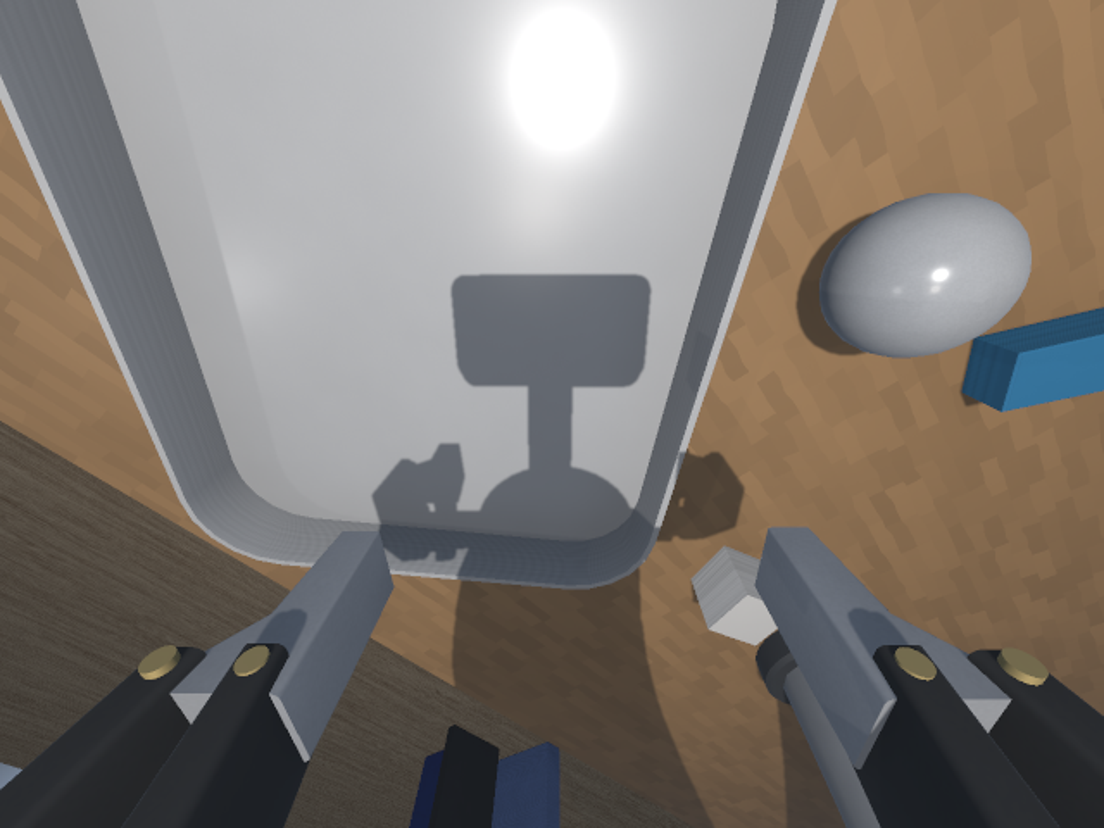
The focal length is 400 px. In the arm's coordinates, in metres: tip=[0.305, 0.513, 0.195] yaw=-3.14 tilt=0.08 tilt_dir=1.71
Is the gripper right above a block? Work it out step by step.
Block: at (1037, 363)
Going straight down, the gripper lands at: (564, 371)
Gap right in the picture ≈ 0.199 m
Gap up in the picture ≈ 0.007 m
Picture right, in the arm's axes = (cos(yaw), sin(yaw)) = (cos(-3.14), sin(-3.14)) = (-1.000, -0.002)
Picture up, in the arm's axes = (-sin(yaw), cos(yaw)) = (0.002, -1.000)
Move = gap right * picture right + gap up * picture up = 0.199 * (-1.000, -0.002) + 0.007 * (0.002, -1.000) = (-0.199, -0.007) m
Goal = tip + move = (0.305, 0.513) + (-0.199, -0.007) = (0.106, 0.506) m
Distance to move = sqrt((-0.199)^2 + (-0.007)^2) = 0.199 m
Lined up (within 0.02 m)? 0.199 >= 0.02, so no
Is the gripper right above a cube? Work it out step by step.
Cube: at (733, 597)
Going straight down, the gripper lands at: (564, 371)
Gap right in the picture ≈ 0.095 m
Gap up in the picture ≈ -0.132 m
Picture right, in the arm's axes = (cos(yaw), sin(yaw)) = (cos(-3.14), sin(-3.14)) = (-1.000, -0.002)
Picture up, in the arm's axes = (-sin(yaw), cos(yaw)) = (0.002, -1.000)
Move = gap right * picture right + gap up * picture up = 0.095 * (-1.000, -0.002) + (-0.132) * (0.002, -1.000) = (-0.095, 0.132) m
Goal = tip + move = (0.305, 0.513) + (-0.095, 0.132) = (0.210, 0.645) m
Distance to move = sqrt((-0.095)^2 + 0.132^2) = 0.163 m
Lined up (within 0.02 m)? 0.163 >= 0.02, so no
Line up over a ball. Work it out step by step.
Ball: at (925, 275)
Going straight down, the gripper lands at: (564, 371)
Gap right in the picture ≈ 0.113 m
Gap up in the picture ≈ 0.050 m
Picture right, in the arm's axes = (cos(yaw), sin(yaw)) = (cos(-3.14), sin(-3.14)) = (-1.000, -0.002)
Picture up, in the arm's axes = (-sin(yaw), cos(yaw)) = (0.002, -1.000)
Move = gap right * picture right + gap up * picture up = 0.113 * (-1.000, -0.002) + 0.050 * (0.002, -1.000) = (-0.113, -0.050) m
Goal = tip + move = (0.305, 0.513) + (-0.113, -0.050) = (0.192, 0.463) m
Distance to move = sqrt((-0.113)^2 + (-0.050)^2) = 0.124 m
Lined up to begin with (within 0.02 m)? 0.124 >= 0.02, so no
